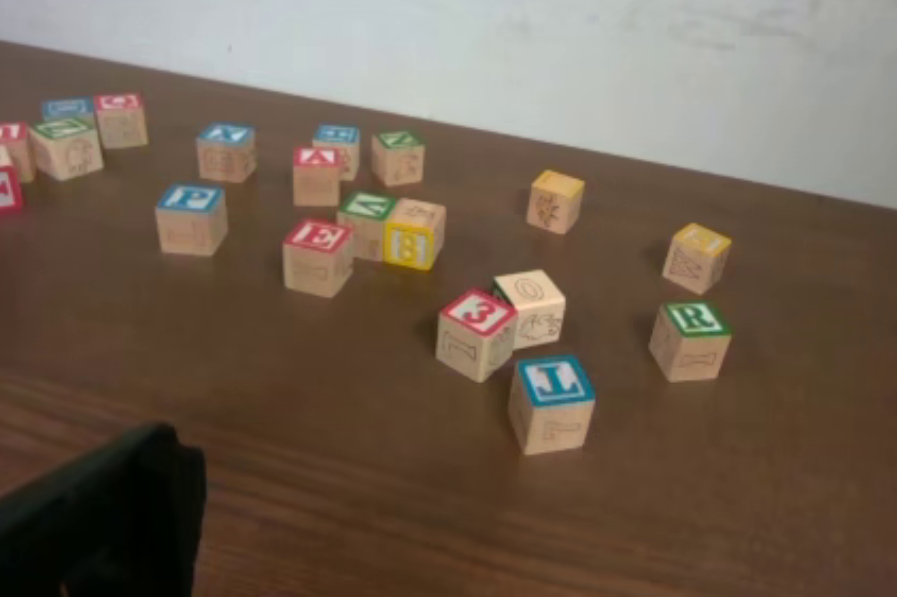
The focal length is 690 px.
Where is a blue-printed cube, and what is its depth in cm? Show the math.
Position in the image: (194, 211)
Opposite edges: (191, 185), (191, 253)
Size in the image = 253 − 185 = 68 px
True size ≈ 4.1 cm
Distance = focal length × true size / size in the image = 690 × 4.1 / 68 = 41.6 cm
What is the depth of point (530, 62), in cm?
60.2
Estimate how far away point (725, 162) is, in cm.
62.0
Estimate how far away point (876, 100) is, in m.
0.574
